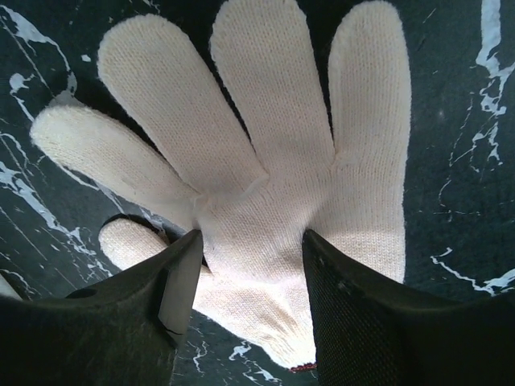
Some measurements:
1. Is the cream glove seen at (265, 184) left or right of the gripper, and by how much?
0.6 cm to the right
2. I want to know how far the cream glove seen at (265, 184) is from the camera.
12.6 cm
